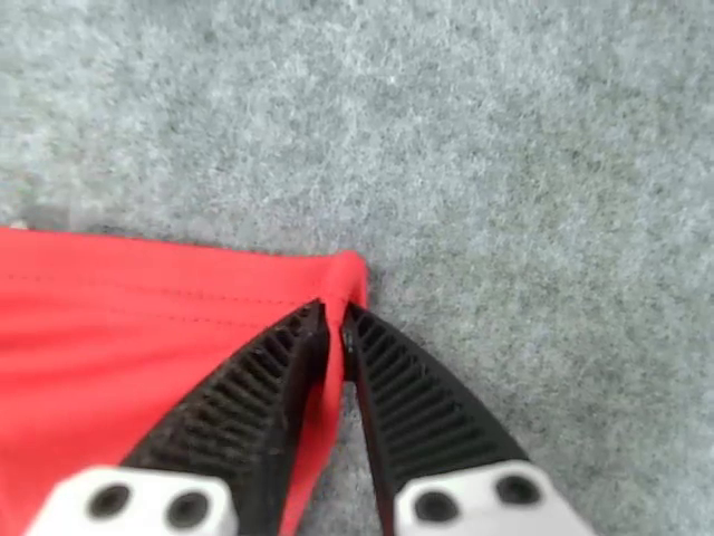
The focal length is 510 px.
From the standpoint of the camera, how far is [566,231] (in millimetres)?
132

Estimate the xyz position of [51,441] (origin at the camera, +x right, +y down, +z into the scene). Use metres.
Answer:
(-0.072, 0.043, 0.122)

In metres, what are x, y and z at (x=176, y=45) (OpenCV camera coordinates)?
(-0.039, -0.049, 0.115)

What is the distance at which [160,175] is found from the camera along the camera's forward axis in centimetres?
11.9

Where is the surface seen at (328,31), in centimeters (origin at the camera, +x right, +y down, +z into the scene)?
(-0.5, -5.3, 11.9)

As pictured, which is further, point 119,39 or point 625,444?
point 625,444

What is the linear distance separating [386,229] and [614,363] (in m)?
0.073

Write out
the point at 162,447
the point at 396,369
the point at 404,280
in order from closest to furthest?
the point at 162,447 → the point at 396,369 → the point at 404,280

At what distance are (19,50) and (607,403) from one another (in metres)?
0.170

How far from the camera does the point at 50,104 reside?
0.375 ft

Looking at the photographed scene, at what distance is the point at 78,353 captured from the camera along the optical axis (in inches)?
4.76

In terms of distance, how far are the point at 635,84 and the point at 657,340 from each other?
0.224 ft

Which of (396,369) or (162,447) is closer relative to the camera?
(162,447)

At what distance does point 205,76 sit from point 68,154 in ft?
0.118

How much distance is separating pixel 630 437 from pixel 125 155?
0.498 ft

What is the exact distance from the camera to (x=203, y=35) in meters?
0.115

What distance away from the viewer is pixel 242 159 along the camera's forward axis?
0.121 meters

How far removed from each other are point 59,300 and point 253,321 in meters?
0.045

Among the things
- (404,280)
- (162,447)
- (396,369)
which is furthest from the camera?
(404,280)

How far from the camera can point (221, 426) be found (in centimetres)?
9.0

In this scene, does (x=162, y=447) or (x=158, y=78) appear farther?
(x=158, y=78)

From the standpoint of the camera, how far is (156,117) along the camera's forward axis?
11.7cm

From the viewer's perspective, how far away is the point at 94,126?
0.380 feet
